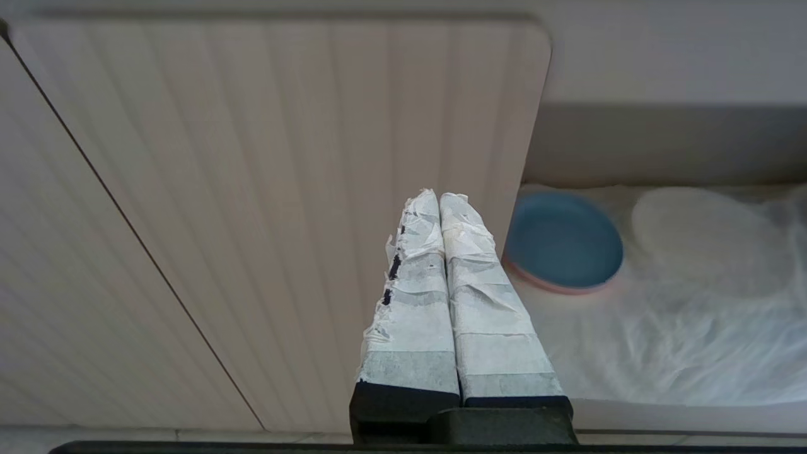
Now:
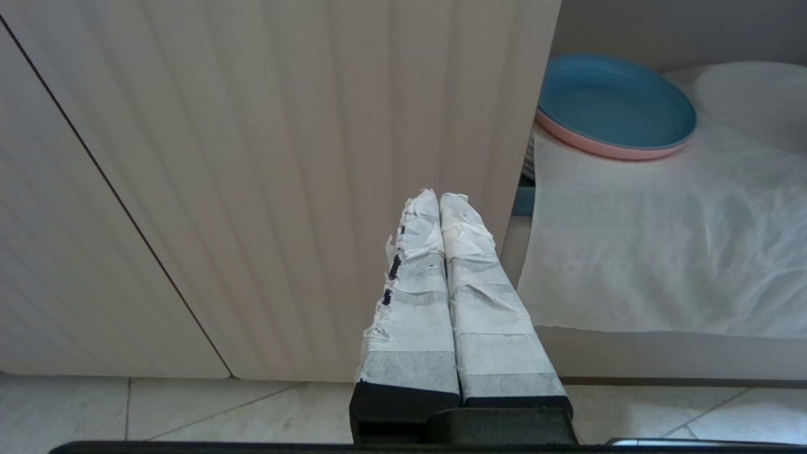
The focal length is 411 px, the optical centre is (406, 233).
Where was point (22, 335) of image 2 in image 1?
[97, 403]
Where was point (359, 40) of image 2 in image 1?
[376, 257]
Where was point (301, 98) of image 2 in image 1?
[335, 282]
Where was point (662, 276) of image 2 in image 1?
[600, 368]
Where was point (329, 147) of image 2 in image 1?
[353, 306]
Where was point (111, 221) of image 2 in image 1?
[188, 340]
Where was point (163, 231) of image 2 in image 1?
[226, 346]
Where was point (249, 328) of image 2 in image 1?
[283, 402]
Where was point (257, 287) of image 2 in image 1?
[292, 378]
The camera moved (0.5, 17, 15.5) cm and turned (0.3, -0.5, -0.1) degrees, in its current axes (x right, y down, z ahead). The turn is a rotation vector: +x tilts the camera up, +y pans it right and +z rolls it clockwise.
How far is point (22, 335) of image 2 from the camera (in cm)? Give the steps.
Match in image 1: (97, 403)
Lens distortion: small
Without the rotation = (97, 403) rotated by (-0.3, 0.5, 0.1) degrees = (102, 404)
Shift in x = 102 − 22 = 80 px
Pixels from centre = 102 − 406 = -304 px
Depth = (focal length × move right − pixels from centre × move ahead) / shift = (411 × 0.5 − (-304) × 15.5) / 80 = (205.5 − (-4712)) / 80 = 4917.5 / 80 = 61.5 cm
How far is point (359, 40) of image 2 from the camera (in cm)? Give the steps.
Match in image 1: (376, 257)
Lens distortion: small
Without the rotation = (376, 257) rotated by (-0.3, 0.5, 0.1) degrees = (380, 259)
Shift in y = 259 − 40 = 219 px
Pixels from centre = 259 − 233 = 26 px
Depth = (focal length × move down − pixels from centre × move ahead) / shift = (411 × 17 − 26 × 15.5) / 219 = (6987 − 403) / 219 = 6584 / 219 = 30.1 cm
